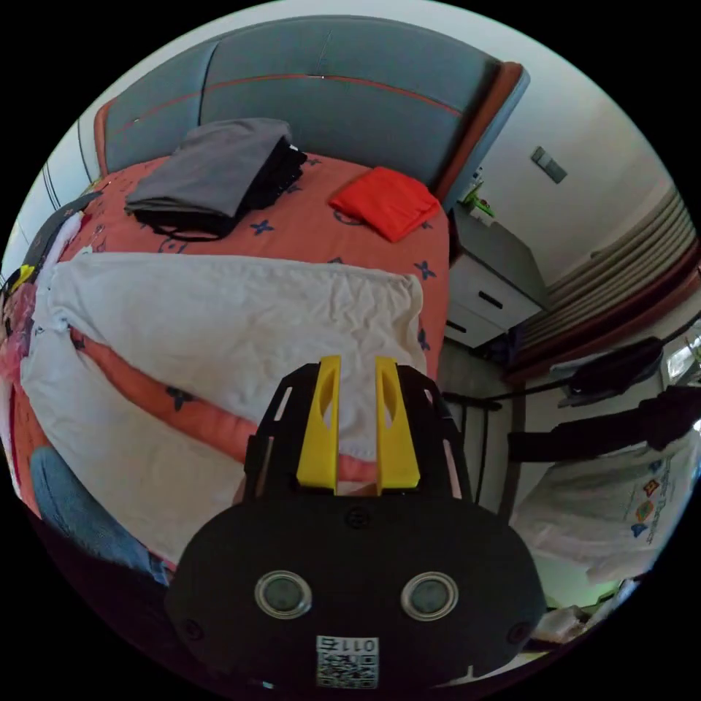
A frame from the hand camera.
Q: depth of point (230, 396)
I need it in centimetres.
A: The camera sees point (230, 396) at a depth of 23.3 cm.
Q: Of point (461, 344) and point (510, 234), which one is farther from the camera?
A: In terms of distance to the camera, between point (510, 234) and point (461, 344) the larger belongs to point (461, 344).
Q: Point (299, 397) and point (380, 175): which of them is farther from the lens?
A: For point (299, 397) versus point (380, 175), the deeper object is point (380, 175).
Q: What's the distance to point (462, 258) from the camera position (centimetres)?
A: The picture puts point (462, 258) at a depth of 55.2 cm.
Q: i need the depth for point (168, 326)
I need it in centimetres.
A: The camera is separated from point (168, 326) by 23.5 cm.
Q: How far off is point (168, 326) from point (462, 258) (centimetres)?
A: A straight line from point (462, 258) to point (168, 326) would be 74.6 cm long.
